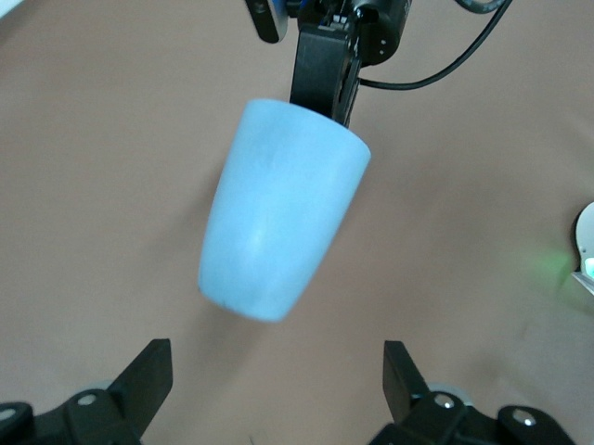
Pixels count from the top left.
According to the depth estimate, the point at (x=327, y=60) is 24.4 cm from the camera.
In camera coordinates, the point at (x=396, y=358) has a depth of 13.4 cm.
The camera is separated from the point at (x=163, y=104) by 55.1 cm.
